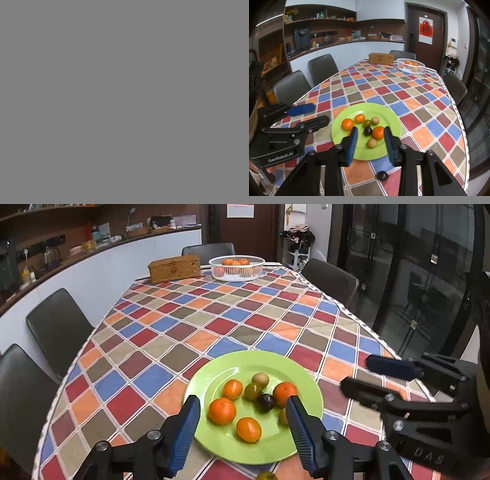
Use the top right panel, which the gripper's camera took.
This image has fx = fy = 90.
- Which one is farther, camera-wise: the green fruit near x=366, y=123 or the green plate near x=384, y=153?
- The green fruit is further.
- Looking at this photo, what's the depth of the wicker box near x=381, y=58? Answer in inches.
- 32.6 in, roughly.
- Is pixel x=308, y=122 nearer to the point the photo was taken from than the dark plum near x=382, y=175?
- Yep
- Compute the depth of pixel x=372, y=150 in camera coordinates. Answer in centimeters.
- Approximately 22.2 cm.
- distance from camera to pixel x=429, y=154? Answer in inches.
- 2.4 in or so.
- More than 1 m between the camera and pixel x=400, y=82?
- Nope
